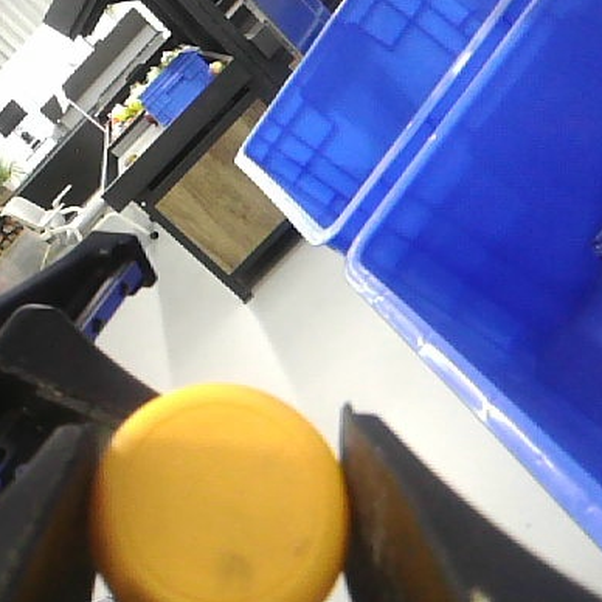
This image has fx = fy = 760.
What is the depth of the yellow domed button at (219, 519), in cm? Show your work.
Actual size ≈ 3.5 cm
Endpoints: (92, 519), (346, 519)
Size in the image = 346 − 92 = 254 px
Distance = focal length × actual size ÷ size in the image = 760 × 3.5 ÷ 254 = 10.5 cm
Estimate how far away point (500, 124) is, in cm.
49.8
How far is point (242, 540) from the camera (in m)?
0.103
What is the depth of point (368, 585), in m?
0.103
